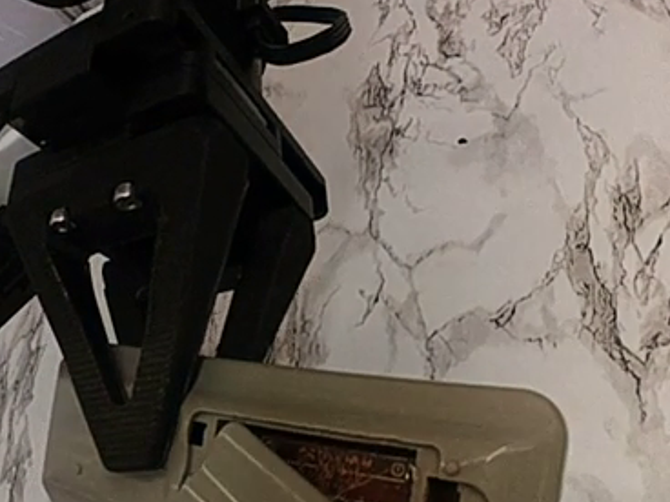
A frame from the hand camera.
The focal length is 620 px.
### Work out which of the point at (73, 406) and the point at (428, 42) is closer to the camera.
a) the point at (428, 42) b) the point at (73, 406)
b) the point at (73, 406)

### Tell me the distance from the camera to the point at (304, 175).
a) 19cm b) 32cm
a) 19cm

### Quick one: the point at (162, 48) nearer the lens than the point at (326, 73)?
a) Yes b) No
a) Yes

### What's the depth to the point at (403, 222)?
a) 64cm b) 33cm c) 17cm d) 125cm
b) 33cm

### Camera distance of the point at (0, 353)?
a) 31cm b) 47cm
b) 47cm

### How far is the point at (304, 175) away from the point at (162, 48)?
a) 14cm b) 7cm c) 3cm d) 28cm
b) 7cm

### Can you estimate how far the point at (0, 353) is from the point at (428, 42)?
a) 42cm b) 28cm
a) 42cm

